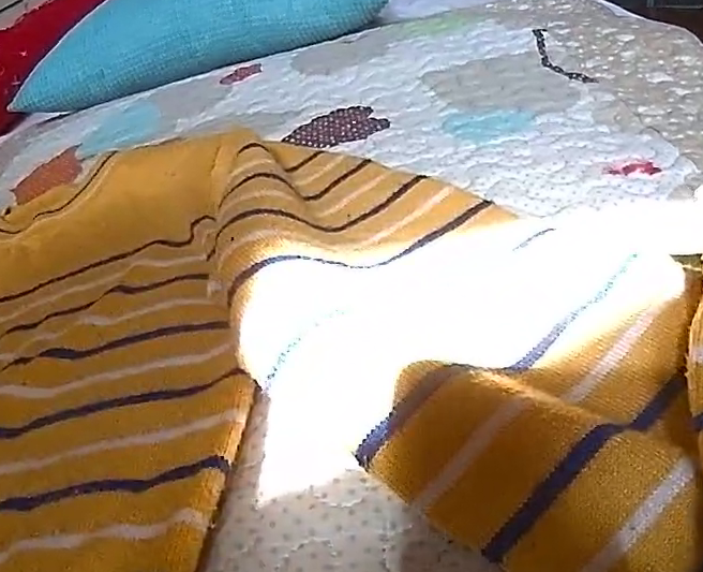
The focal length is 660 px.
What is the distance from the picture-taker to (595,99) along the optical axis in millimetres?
375

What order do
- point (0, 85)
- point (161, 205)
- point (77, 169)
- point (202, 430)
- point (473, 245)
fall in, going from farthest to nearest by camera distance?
point (0, 85)
point (77, 169)
point (161, 205)
point (473, 245)
point (202, 430)

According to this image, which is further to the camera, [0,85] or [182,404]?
[0,85]

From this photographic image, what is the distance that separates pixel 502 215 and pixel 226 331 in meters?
0.12

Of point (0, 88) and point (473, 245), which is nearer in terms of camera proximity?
point (473, 245)

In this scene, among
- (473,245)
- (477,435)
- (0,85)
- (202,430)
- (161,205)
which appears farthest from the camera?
(0,85)

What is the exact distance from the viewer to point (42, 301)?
330 millimetres

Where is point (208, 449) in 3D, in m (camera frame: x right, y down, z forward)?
(-0.045, 0.047, 0.192)

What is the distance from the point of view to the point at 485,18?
0.56 m

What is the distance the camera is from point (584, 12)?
0.56m

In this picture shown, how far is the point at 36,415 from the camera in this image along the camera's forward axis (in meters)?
0.24

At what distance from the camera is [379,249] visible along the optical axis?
0.865ft

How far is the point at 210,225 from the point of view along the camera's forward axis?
329 mm

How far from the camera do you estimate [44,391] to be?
0.25m

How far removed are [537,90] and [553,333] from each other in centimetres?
25.8

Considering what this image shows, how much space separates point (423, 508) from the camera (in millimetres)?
153

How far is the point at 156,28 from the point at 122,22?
4.9cm

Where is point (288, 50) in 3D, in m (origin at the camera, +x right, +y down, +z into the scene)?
(-0.078, -0.257, 0.691)

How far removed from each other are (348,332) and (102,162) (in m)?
0.33

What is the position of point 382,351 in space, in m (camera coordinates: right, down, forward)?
(0.008, 0.018, 0.179)

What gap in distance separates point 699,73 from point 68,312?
1.312 feet

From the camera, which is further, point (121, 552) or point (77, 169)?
point (77, 169)

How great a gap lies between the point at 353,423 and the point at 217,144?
0.28m
